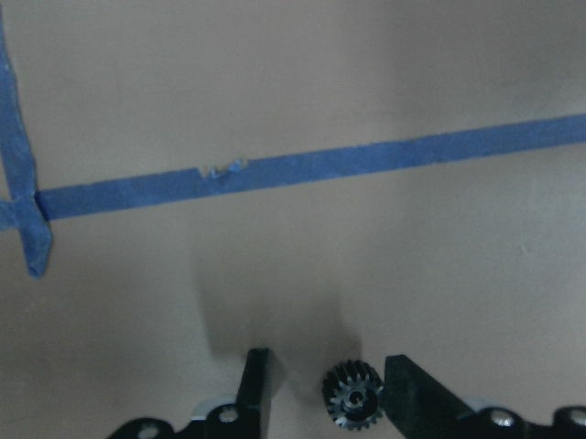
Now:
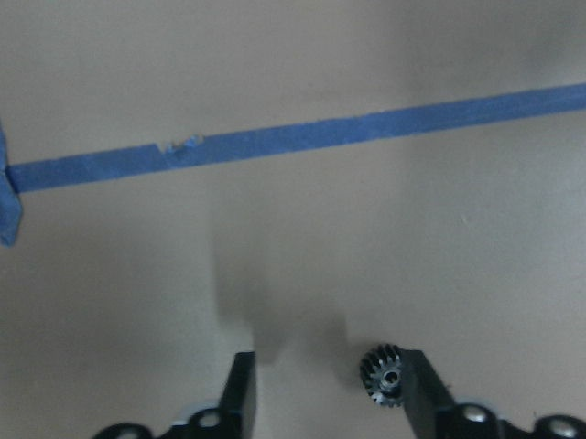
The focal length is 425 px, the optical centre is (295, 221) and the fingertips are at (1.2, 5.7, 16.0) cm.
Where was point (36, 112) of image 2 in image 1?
[68, 133]
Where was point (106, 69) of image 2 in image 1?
[145, 87]
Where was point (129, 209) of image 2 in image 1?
[167, 238]
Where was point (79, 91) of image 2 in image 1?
[115, 112]
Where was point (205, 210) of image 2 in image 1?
[248, 239]
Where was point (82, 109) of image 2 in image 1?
[119, 130]
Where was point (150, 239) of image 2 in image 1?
[187, 269]
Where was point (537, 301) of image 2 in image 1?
out of view
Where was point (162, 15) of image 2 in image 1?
[207, 29]
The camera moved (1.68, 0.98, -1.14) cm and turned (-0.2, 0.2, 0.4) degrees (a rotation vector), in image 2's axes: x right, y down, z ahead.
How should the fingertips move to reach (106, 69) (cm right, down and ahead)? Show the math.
Same point in image 1: (145, 87)
Lens distortion: small
Corrected for the turn = (145, 87) rotated by (0.2, -0.2, -0.4) degrees = (142, 86)
Shift in x = 142 - 106 = 36 px
Pixels from centre = 142 - 295 = -153 px
Depth = (focal length × move right - pixels from centre × move ahead) / shift = (425 × 1.68 - (-153) × (-1.14)) / 36 = (714 - 174.42) / 36 = 539.58 / 36 = 15.0 cm
Right of the camera = (x - centre x) × depth / focal length = (106 - 295) × 15.0 / 425 = -6.7 cm
Down from the camera = (y - centre y) × depth / focal length = (69 - 221) × 15.0 / 425 = -5.4 cm
From the fingertips = (right, down, depth) - fingertips = (-6.7, -5.4, 15.0) - (1.2, 5.7, 16.0) = (-7.9, -11.1, -1.0) cm
Is that point where the fingertips would close? no
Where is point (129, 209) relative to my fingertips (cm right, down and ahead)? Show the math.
Same point in image 1: (167, 238)
Lens distortion: small
Corrected for the turn = (167, 238) rotated by (0.2, -0.2, -0.4) degrees = (166, 237)
Shift in x = 166 - 129 = 37 px
Pixels from centre = 166 - 295 = -129 px
Depth = (focal length × move right - pixels from centre × move ahead) / shift = (425 × 1.68 - (-129) × (-1.14)) / 37 = (714 - 147.06) / 37 = 566.94 / 37 = 15.3 cm
Right of the camera = (x - centre x) × depth / focal length = (129 - 295) × 15.3 / 425 = -6.0 cm
Down from the camera = (y - centre y) × depth / focal length = (209 - 221) × 15.3 / 425 = -0.4 cm
From the fingertips = (right, down, depth) - fingertips = (-6.0, -0.4, 15.3) - (1.2, 5.7, 16.0) = (-7.2, -6.1, -0.7) cm
Is that point where the fingertips would close? no
